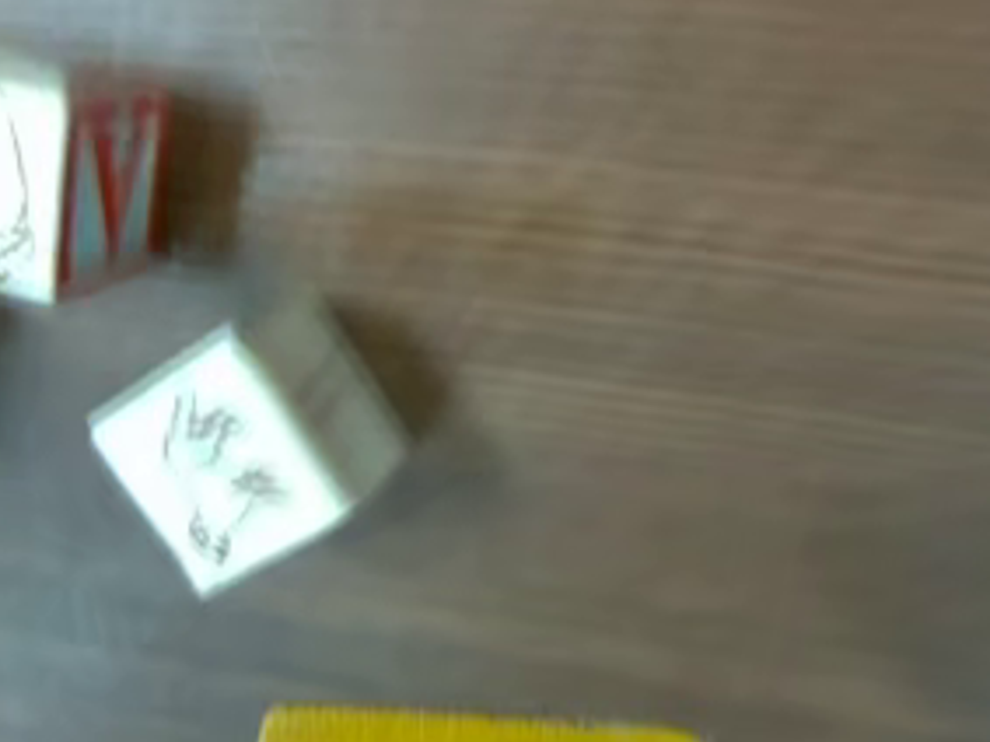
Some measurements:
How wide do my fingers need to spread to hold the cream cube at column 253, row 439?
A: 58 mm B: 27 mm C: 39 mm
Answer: C
